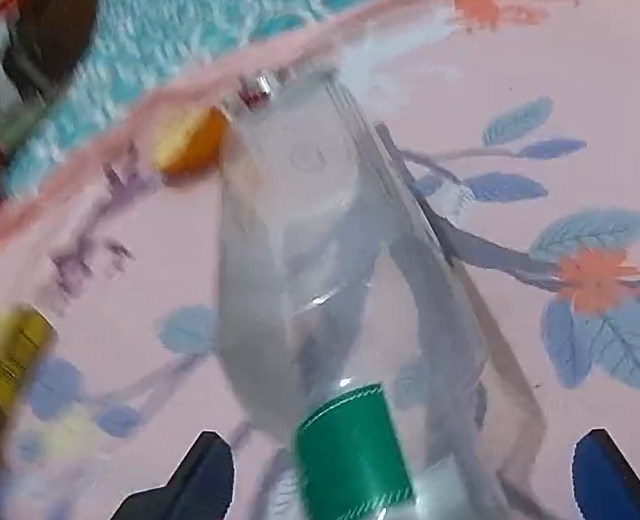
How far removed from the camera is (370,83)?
1.184 feet

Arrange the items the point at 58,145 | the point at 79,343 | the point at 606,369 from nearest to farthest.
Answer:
the point at 606,369 → the point at 79,343 → the point at 58,145

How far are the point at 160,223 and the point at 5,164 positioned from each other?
6.380 feet

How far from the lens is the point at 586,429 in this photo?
12.5 cm

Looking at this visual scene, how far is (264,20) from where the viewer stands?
60.4cm

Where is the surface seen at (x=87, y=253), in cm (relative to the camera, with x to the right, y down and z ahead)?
(-17.1, -0.7, 37.5)

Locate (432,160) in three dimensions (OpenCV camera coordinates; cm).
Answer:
(5.2, -4.7, 25.0)

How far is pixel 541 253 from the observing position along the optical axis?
0.577 ft

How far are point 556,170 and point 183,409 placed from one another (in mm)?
175

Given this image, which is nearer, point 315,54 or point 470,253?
point 470,253

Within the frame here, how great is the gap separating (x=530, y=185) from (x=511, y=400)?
9.7 cm

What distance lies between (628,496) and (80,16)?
7.948ft

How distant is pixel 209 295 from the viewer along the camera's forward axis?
9.86 inches

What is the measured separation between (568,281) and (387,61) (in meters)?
0.271

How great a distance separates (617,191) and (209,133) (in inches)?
10.44

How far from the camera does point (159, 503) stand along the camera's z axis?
0.276 ft

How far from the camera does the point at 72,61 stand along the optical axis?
2.052 m

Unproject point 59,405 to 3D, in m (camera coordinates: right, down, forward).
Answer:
(-0.136, 0.070, 0.251)

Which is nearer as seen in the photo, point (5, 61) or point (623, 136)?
point (623, 136)

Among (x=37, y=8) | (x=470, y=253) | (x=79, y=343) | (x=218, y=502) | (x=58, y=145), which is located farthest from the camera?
(x=37, y=8)

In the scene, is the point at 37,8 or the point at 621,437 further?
the point at 37,8

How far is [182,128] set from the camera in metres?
0.421

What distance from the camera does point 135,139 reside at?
52.5 centimetres
